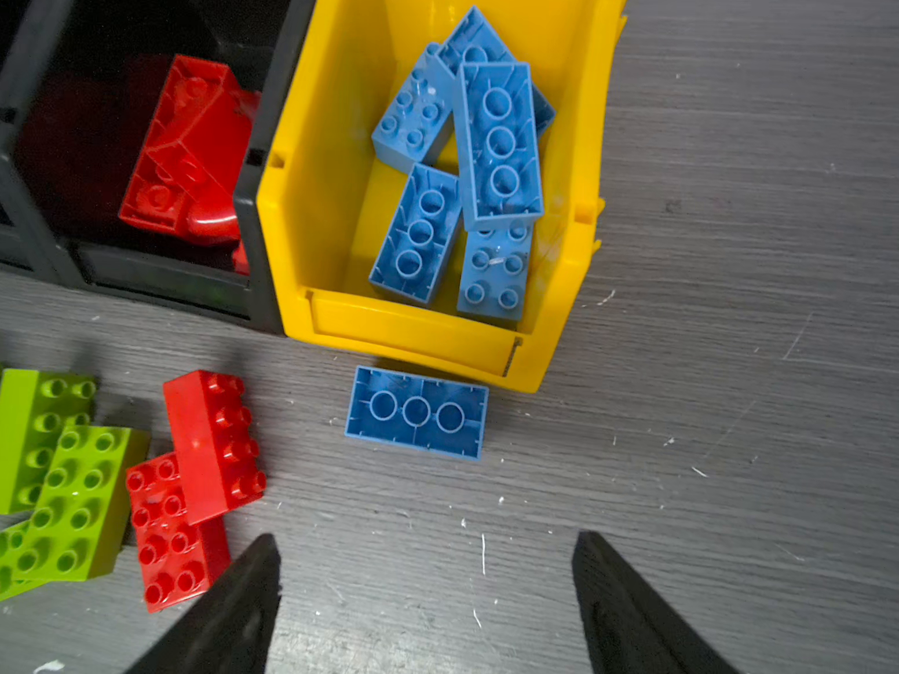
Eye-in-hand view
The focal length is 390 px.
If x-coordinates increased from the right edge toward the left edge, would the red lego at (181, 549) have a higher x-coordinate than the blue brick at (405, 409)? Yes.
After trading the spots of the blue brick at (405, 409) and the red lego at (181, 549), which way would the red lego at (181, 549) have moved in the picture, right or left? Right.
